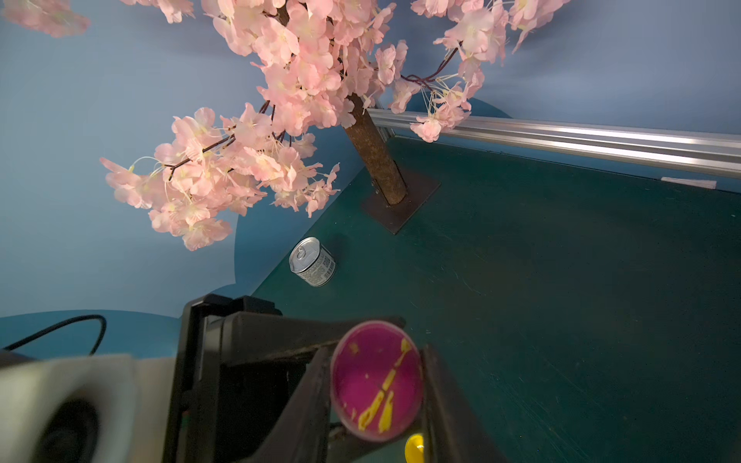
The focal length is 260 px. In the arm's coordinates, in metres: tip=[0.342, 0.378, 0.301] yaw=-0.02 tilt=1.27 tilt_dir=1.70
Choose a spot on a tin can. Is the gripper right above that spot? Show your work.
Tin can: at (312, 262)
Spot straight below the gripper: (373, 364)
Offset right in the picture ~ -0.245 m
Offset up in the picture ~ 0.262 m
Picture right, in the arm's axes = (cos(yaw), sin(yaw)) = (cos(-0.02), sin(-0.02)) = (1.000, -0.020)
Picture up, in the arm's axes = (-sin(yaw), cos(yaw)) = (0.020, 1.000)
Move = offset right * picture right + offset up * picture up = -0.245 * (1.000, -0.020) + 0.262 * (0.020, 1.000) = (-0.240, 0.267) m
Target = tip + move = (0.342, 0.378) + (-0.240, 0.267) = (0.102, 0.645) m
Distance to move = sqrt((-0.240)**2 + 0.267**2) = 0.359 m
Lined up (within 0.02 m)? 0.359 >= 0.02, so no
